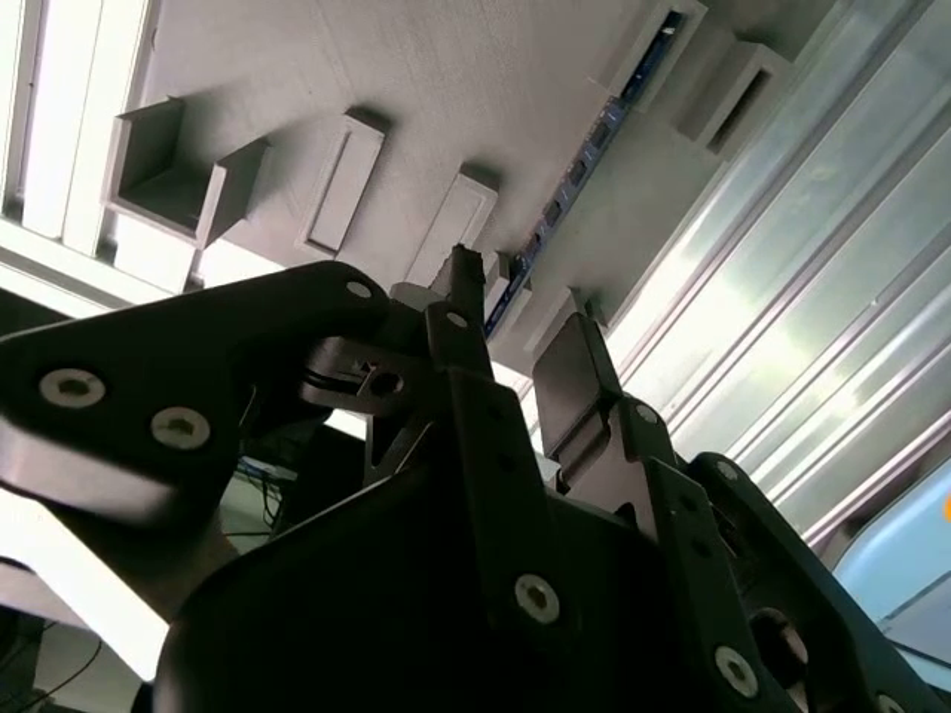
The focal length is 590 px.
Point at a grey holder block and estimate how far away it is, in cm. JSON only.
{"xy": [186, 201], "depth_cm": 22.2}
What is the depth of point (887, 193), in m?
0.238
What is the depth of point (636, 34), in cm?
20.1
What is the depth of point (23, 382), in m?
0.064
